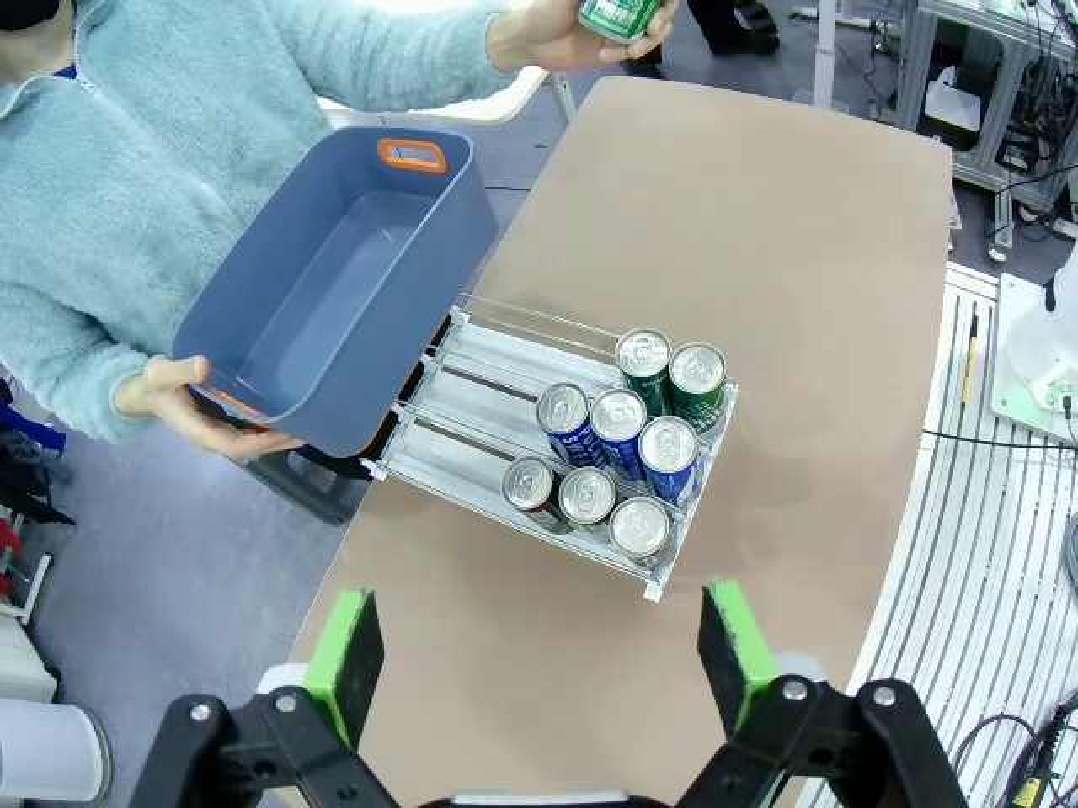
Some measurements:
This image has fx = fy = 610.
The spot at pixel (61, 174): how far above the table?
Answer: about 46.6 centimetres
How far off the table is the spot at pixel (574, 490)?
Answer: about 12.5 centimetres
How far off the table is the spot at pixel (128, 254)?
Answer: about 35.5 centimetres
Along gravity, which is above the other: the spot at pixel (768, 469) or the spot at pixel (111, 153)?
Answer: the spot at pixel (111, 153)
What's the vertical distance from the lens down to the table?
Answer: about 63.7 centimetres
